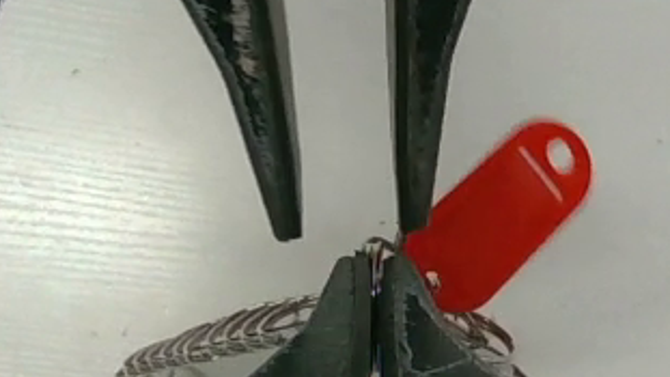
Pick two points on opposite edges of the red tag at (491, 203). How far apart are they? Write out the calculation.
True span ~ 2.0 cm
Edges: (466, 178), (536, 248)
Span in pixels = sqrt((536 - 466)**2 + (248 - 178)**2) = 99 px
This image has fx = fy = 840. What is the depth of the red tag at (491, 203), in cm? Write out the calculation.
Distance from the camera = focal length * true span / span in pixels = 840 * 2.0 / 99 = 17.0 cm
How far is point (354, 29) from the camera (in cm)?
33.9
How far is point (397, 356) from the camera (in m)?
0.097
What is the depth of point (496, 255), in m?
0.167
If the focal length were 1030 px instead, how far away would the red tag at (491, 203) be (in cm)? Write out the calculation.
Distance from the camera = focal length * true span / span in pixels = 1030 * 2.0 / 99 = 20.8 cm
